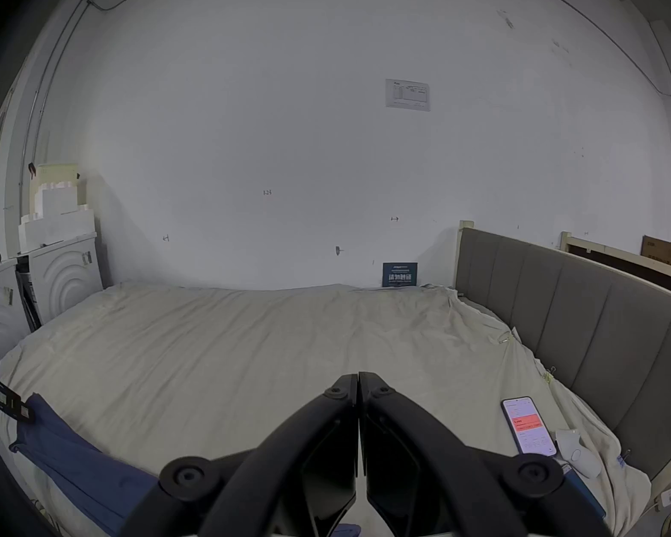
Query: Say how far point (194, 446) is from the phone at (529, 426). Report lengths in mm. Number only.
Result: 632
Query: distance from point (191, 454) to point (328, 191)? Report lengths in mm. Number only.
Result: 1071
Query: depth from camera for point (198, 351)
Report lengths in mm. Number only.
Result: 610
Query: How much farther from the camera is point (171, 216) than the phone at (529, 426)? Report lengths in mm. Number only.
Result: 838
